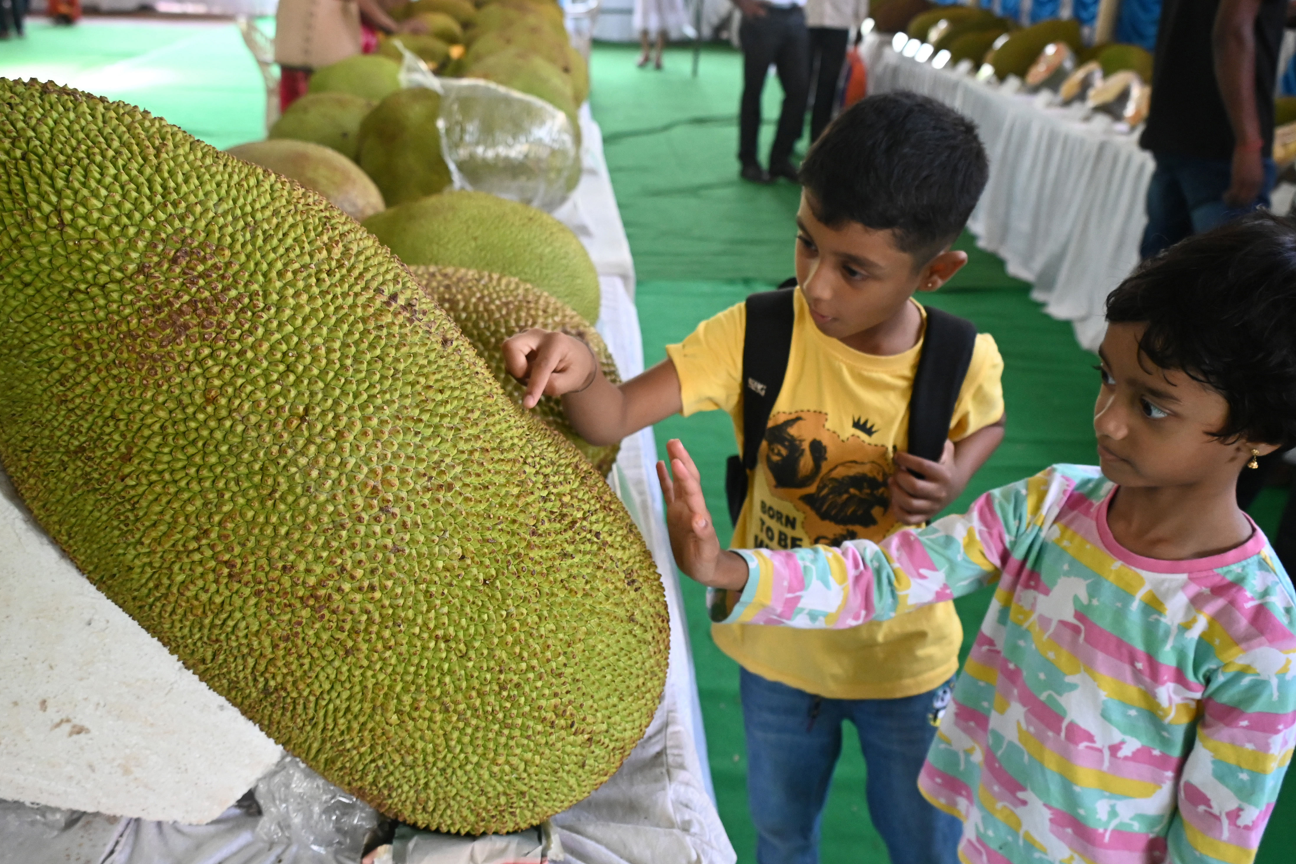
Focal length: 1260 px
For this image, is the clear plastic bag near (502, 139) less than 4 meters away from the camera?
Yes
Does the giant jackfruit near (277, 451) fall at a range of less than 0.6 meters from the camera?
No
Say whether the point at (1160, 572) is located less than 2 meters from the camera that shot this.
Yes
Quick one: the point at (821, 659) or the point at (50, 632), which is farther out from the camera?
point at (821, 659)
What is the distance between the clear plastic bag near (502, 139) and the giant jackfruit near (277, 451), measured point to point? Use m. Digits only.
1.28
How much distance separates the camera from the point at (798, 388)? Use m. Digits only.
1.45
